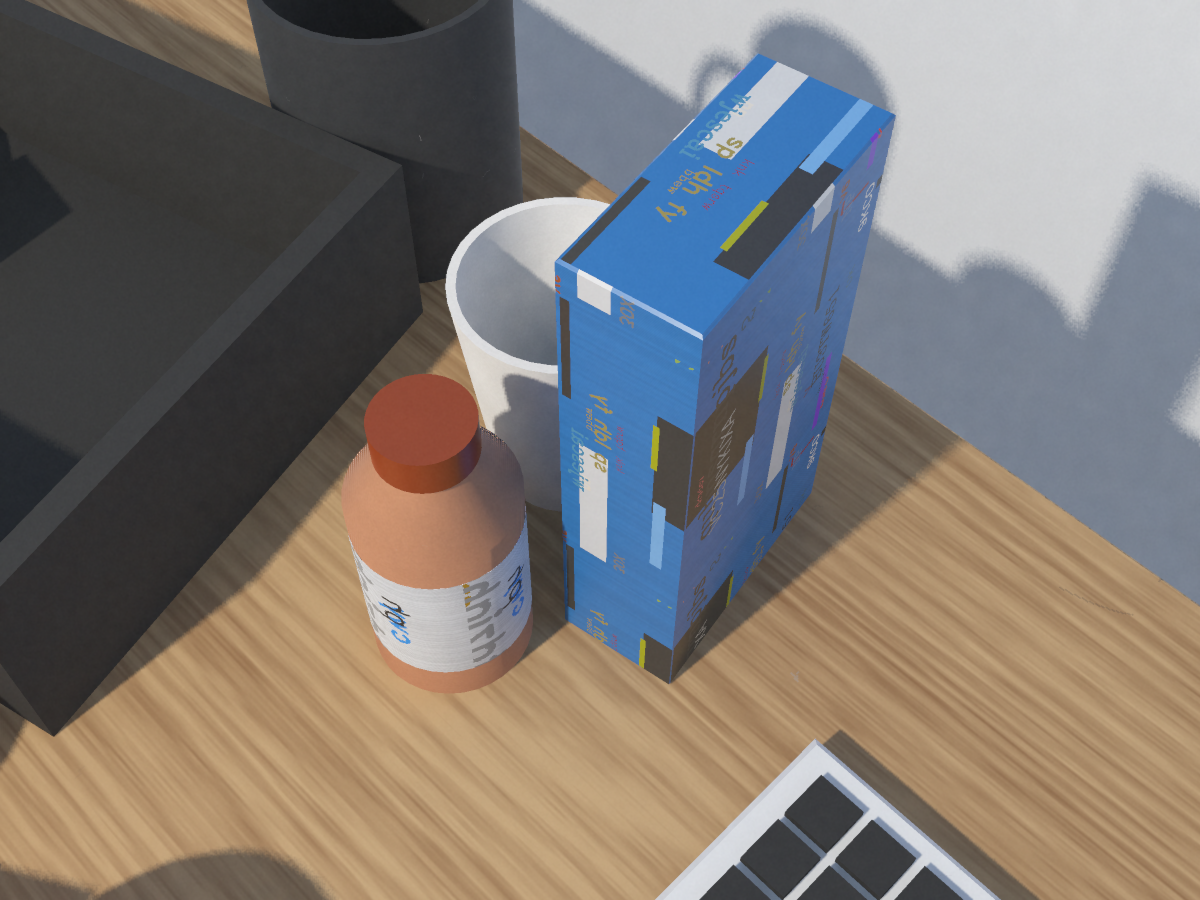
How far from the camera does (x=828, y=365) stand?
42.9 centimetres

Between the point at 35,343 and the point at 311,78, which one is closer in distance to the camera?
the point at 311,78

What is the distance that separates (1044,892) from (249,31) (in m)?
0.48

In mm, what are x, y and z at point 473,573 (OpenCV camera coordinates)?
(-35, 34, 400)

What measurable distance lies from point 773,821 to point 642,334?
164mm

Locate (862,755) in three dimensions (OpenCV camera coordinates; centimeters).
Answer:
(8.0, 9.4, 44.4)

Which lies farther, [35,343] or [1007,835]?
[35,343]

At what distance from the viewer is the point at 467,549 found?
0.39 meters

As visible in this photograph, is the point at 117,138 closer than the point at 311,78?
No

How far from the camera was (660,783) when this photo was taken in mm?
438

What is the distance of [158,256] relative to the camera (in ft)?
1.83

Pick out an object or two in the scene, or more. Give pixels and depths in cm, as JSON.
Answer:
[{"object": "box", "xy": [708, 354], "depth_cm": 32.6}]

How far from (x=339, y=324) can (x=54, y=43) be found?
15.5 cm

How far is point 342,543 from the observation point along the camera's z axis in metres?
0.49

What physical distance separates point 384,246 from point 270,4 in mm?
98

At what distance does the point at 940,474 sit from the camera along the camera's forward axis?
1.654 ft

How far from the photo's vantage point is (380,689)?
456mm

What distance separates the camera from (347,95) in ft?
1.57
